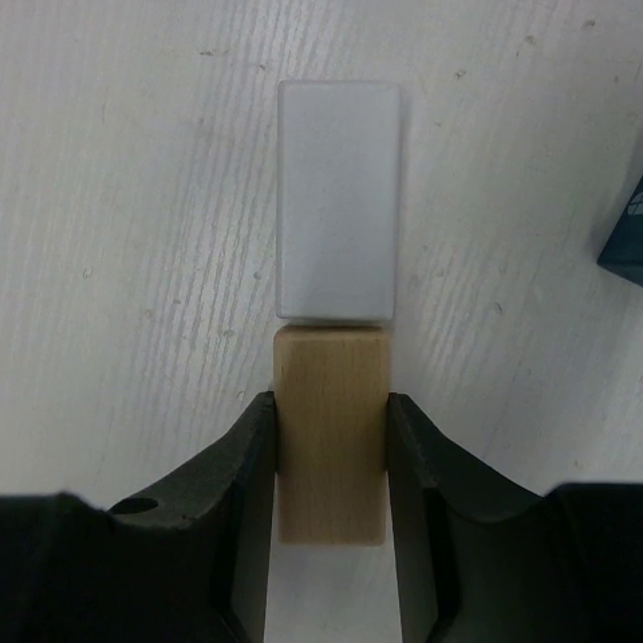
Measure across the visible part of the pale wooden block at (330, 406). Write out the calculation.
Actual size ≈ 5.5 cm
Endpoints: (327, 544), (332, 328)
Apparent size = √((332 − 327)² + (544 − 328)²) = 216 px
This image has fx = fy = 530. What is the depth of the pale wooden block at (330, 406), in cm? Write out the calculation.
Distance from the camera = focal length × actual size ÷ apparent size = 530 × 5.5 ÷ 216 = 13.5 cm
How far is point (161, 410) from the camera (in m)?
0.149
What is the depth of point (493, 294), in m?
0.143
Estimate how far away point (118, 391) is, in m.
0.148
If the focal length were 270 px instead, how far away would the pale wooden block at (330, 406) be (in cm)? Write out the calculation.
Distance from the camera = focal length × actual size ÷ apparent size = 270 × 5.5 ÷ 216 = 6.9 cm
